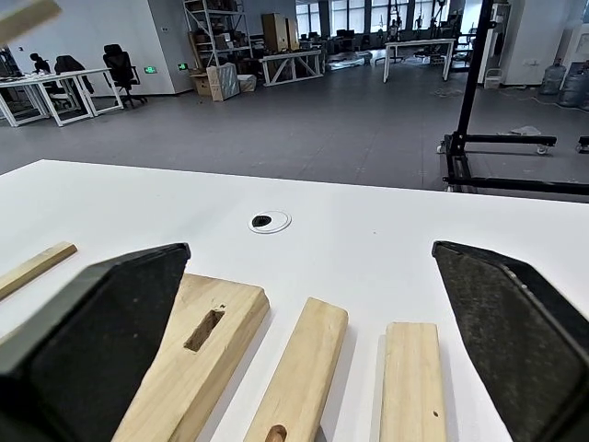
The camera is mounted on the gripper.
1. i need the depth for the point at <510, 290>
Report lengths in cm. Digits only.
6.3
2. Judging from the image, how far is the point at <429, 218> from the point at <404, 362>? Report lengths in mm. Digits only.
226
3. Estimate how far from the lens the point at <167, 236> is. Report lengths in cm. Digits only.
38.0
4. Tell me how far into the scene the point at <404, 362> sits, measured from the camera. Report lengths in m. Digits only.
0.190
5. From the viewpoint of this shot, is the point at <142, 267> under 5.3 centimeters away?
no
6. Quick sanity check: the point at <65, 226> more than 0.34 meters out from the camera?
yes
